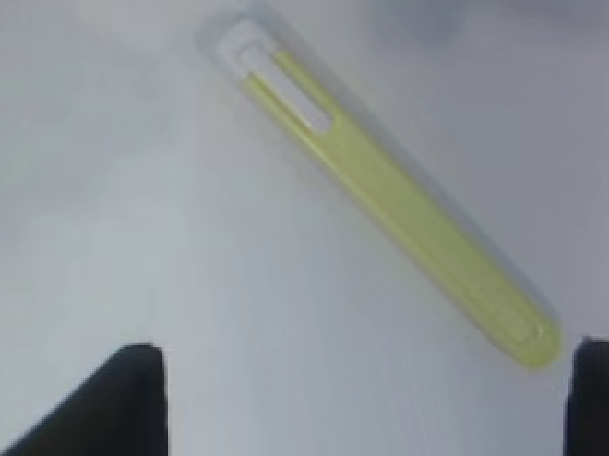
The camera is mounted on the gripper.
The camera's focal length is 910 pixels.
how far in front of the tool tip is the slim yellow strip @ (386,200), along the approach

0.127 meters

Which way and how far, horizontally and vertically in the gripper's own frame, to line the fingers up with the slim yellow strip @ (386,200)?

0.007 meters right, 0.024 meters down

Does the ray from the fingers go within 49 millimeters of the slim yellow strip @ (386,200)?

Yes

